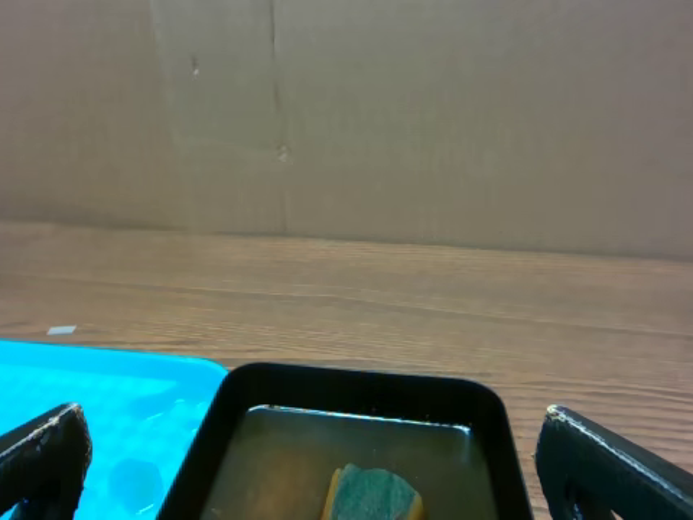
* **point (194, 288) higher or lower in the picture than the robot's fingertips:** higher
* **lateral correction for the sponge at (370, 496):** right
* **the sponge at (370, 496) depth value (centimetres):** 25.3
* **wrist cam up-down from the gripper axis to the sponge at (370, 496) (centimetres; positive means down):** +15.1
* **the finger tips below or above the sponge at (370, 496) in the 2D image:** above
